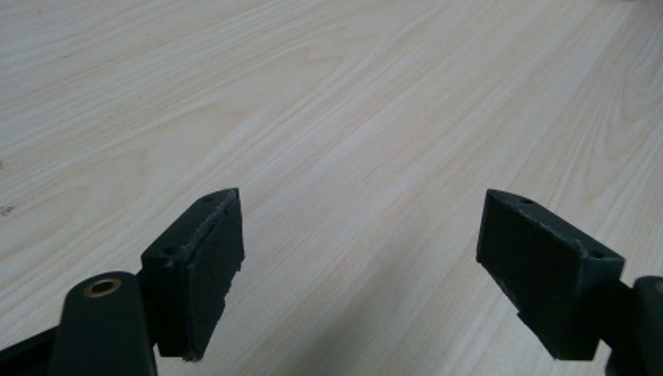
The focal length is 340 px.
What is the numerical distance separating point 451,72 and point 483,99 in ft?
0.097

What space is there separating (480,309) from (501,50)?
0.197 m

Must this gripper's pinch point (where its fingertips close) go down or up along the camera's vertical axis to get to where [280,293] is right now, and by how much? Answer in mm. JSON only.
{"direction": "down", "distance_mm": 36}

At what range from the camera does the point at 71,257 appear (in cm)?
14.0

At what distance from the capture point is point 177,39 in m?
0.220

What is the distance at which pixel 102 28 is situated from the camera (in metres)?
0.218

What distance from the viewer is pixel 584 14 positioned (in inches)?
11.53

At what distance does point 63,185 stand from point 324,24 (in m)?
0.190

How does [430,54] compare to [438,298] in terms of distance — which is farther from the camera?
[430,54]

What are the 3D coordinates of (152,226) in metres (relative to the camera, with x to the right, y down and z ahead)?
(-0.080, 0.017, 0.151)

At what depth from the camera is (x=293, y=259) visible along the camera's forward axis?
5.89 inches

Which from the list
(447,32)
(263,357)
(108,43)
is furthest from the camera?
(447,32)

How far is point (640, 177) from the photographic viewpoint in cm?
19.7

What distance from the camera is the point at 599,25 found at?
286 mm

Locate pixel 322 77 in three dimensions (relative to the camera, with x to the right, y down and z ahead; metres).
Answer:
(-0.006, -0.070, 0.215)

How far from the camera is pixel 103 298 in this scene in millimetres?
60

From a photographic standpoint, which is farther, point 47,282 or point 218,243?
point 47,282

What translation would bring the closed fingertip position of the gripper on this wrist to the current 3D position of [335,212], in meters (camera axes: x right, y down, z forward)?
(-0.008, 0.004, 0.051)

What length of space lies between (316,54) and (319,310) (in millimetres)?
165

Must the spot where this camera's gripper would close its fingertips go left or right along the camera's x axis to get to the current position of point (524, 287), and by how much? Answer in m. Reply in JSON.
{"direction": "right", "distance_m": 0.038}

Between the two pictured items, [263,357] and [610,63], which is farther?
[610,63]

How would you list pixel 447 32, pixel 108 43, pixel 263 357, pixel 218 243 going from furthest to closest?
pixel 447 32, pixel 108 43, pixel 263 357, pixel 218 243

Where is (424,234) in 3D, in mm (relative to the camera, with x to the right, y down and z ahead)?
(45, 22, 163)

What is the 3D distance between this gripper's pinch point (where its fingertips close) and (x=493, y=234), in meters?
0.041

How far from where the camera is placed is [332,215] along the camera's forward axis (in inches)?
6.43

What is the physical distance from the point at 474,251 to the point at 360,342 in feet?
0.228

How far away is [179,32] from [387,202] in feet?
0.587
